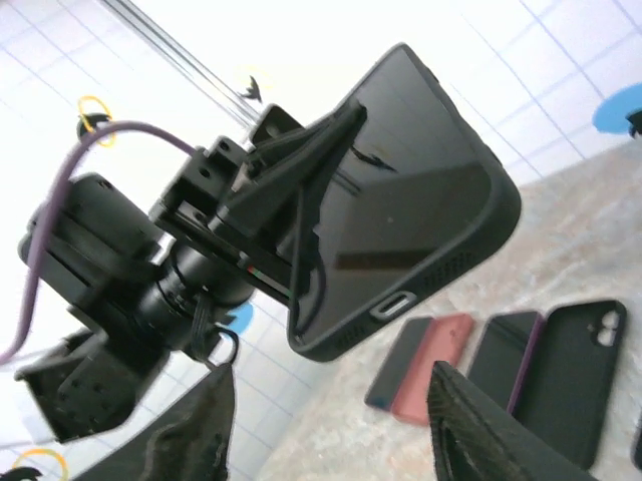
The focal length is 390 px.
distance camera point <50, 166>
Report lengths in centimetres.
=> roughly 73.2 centimetres
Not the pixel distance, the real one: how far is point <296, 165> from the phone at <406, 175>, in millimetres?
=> roughly 78 millimetres
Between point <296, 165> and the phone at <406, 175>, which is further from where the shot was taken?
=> point <296, 165>
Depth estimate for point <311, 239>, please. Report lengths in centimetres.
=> roughly 14.8 centimetres
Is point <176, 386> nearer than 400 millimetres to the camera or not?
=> nope
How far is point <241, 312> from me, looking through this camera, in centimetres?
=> roughly 80.7 centimetres
